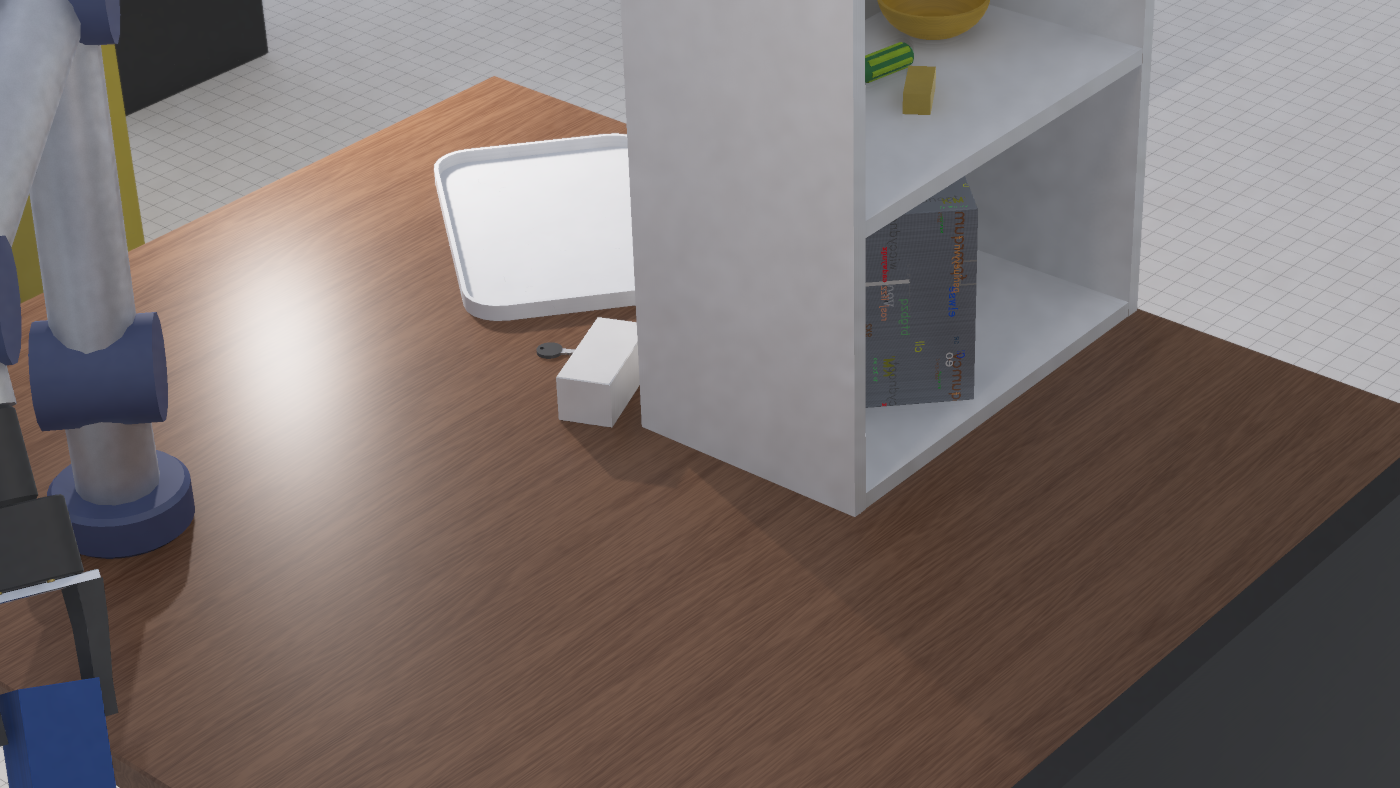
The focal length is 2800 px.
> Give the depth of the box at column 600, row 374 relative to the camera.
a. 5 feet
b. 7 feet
b. 7 feet
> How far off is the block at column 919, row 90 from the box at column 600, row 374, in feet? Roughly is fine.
1 foot.
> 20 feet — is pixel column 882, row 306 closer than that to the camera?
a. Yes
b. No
a. Yes
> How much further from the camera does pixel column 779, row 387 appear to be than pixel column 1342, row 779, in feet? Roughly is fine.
1 foot.
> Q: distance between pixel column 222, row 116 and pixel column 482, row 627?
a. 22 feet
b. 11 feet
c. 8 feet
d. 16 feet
c. 8 feet
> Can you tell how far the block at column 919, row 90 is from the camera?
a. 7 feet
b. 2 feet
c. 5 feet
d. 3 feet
a. 7 feet
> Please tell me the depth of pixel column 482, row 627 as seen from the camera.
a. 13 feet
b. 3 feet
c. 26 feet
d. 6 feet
d. 6 feet
